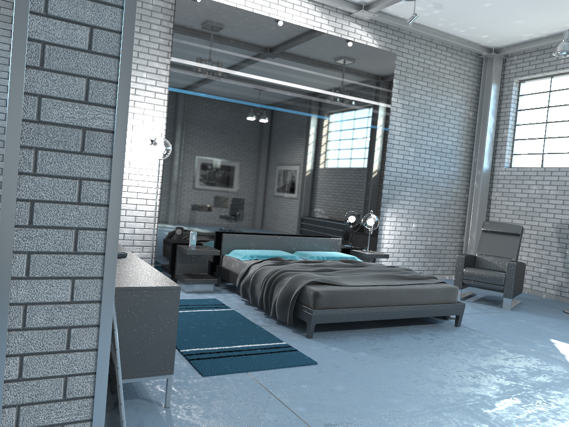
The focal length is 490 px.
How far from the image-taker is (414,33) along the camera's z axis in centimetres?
781

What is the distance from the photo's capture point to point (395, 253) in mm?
7978

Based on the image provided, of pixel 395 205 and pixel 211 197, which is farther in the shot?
pixel 395 205

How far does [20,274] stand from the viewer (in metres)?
1.36

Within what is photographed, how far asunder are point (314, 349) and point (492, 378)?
136cm

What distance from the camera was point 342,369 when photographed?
11.8ft

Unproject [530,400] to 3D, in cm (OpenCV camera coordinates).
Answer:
(166, 126, 332)

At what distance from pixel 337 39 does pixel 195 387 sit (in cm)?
540

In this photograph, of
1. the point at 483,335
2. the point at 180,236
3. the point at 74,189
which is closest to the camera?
the point at 74,189

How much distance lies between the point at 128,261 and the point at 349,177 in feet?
14.6

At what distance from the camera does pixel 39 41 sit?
1332 mm

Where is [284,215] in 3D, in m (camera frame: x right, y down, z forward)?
(0.00, 0.03, 6.75)

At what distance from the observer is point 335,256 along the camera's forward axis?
6450mm

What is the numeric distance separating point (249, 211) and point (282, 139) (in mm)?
1068

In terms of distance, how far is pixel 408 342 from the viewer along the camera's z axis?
446 centimetres

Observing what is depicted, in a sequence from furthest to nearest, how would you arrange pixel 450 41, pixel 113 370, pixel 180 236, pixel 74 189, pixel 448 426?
pixel 450 41
pixel 180 236
pixel 448 426
pixel 113 370
pixel 74 189

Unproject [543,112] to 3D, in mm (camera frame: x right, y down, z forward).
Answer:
(4209, -1638, 8001)

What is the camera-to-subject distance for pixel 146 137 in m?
5.91

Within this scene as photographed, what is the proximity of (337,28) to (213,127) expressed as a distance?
247 cm

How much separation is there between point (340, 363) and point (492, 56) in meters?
6.77

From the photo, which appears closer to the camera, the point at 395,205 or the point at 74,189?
the point at 74,189

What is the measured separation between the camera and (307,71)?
22.1 feet

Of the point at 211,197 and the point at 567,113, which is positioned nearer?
the point at 211,197
